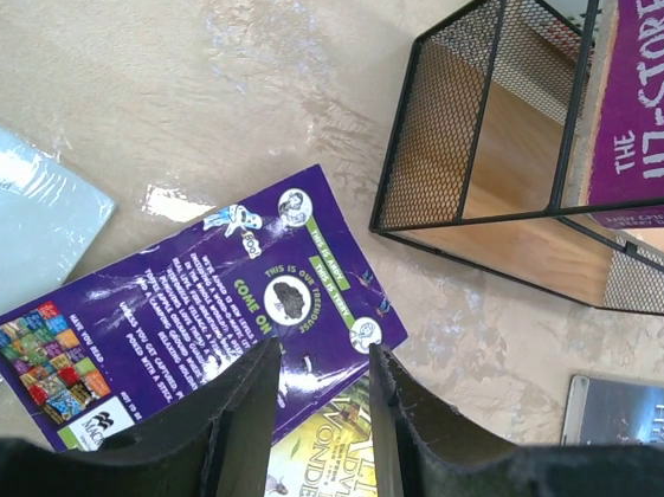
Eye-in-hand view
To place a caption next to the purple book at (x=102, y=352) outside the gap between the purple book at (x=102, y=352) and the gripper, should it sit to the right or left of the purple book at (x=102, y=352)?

Left.

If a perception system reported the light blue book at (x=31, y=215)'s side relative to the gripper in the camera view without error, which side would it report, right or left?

Left.

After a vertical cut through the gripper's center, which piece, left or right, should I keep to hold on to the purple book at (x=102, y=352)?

Left.

